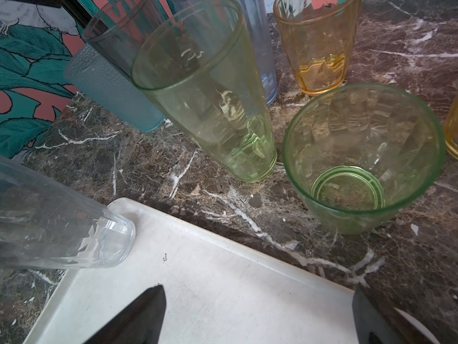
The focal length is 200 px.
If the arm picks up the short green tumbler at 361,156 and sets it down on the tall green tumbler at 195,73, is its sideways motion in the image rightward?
no
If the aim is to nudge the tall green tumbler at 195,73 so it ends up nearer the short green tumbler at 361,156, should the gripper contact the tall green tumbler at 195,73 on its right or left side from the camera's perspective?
left
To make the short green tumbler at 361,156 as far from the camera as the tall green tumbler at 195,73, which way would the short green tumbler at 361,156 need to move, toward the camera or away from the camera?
toward the camera
